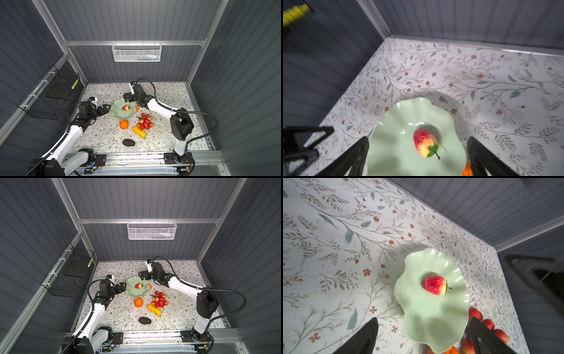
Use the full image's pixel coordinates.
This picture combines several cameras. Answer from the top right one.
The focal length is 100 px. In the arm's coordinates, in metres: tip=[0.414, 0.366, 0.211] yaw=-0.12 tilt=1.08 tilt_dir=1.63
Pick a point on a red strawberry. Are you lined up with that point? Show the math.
Red strawberry: at (425, 142)
Spot straight below the gripper: (442, 149)
Gap right in the image ~ -0.034 m
Gap up in the image ~ 0.012 m
Image right, in the arm's axes = (cos(yaw), sin(yaw)) = (cos(-0.12), sin(-0.12)) = (0.993, -0.120)
Image up, in the arm's axes = (-sin(yaw), cos(yaw)) = (0.120, 0.993)
Move = gap right * image right + gap up * image up = -0.034 * (0.993, -0.120) + 0.012 * (0.120, 0.993) = (-0.032, 0.016) m
Goal = tip + move = (0.414, 0.366) + (-0.032, 0.016) = (0.382, 0.382) m
Distance to move = sqrt((-0.032)**2 + 0.016**2) = 0.036 m
Lined up (within 0.02 m)? 0.036 >= 0.02, so no
